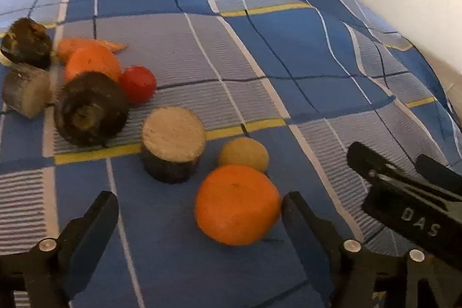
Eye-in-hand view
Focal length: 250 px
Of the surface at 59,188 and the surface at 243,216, the surface at 59,188 is lower.
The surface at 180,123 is 1.0 in above the table.
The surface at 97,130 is 0.7 in above the table.
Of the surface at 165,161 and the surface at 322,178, the surface at 322,178 is lower.
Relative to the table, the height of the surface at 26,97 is 0.9 in.
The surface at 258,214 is 1.3 in above the table.
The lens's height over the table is 5.1 in.
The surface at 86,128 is 0.7 in above the table.
